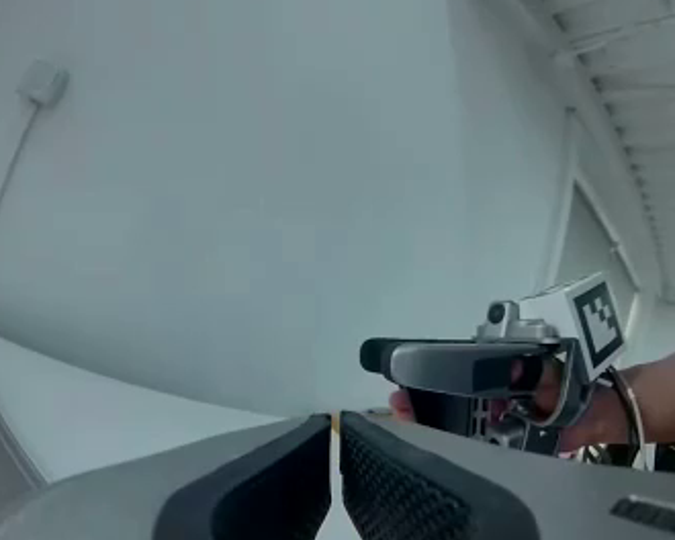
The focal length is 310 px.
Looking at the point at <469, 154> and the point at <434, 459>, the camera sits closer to the point at <434, 459>.
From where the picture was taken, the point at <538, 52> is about 48.5 in away.
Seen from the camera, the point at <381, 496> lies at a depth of 3.1 in.
